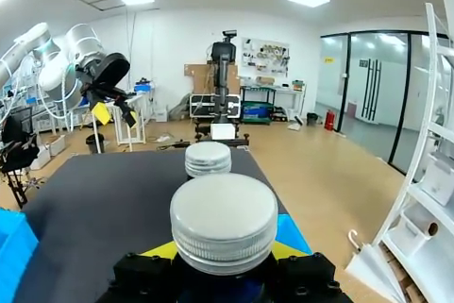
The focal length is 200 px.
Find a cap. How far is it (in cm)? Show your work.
Location: (224, 214)
Edges: (172, 224), (277, 224)
Size in the image = 277 - 172 = 105 px
Real size ≈ 4.1 cm
Depth = focal length · real size / size in the image = 200 · 4.1 / 105 = 7.8 cm
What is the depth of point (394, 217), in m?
1.007
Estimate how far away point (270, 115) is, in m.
4.129
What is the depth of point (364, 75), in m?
2.878
